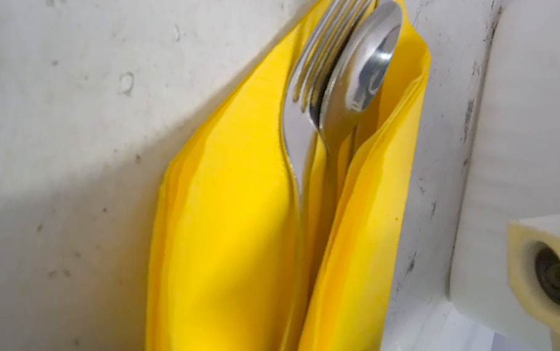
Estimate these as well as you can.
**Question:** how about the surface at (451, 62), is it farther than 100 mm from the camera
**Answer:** yes

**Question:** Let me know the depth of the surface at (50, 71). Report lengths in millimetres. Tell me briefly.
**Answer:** Estimated at 67 mm.

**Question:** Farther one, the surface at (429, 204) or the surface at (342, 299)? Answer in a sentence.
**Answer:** The surface at (429, 204) sits farther back.

